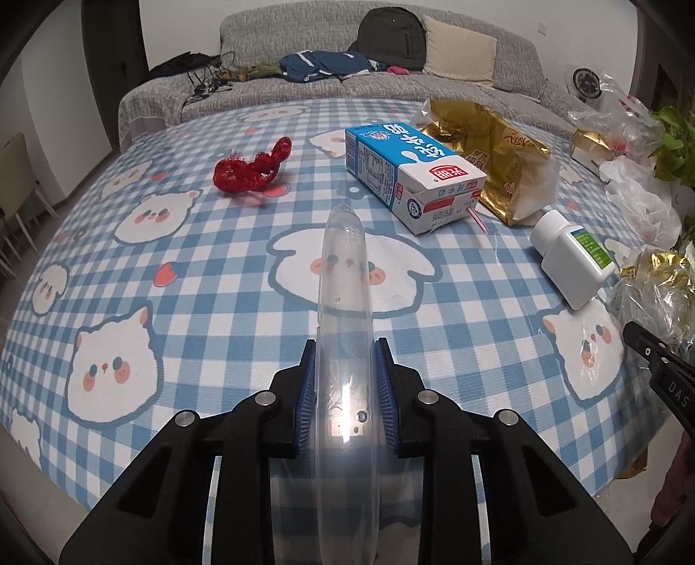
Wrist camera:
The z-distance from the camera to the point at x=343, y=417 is 93 millimetres.
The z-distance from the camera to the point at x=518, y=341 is 134 millimetres.
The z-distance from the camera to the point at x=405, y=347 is 135 millimetres.
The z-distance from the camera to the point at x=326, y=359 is 109 millimetres.
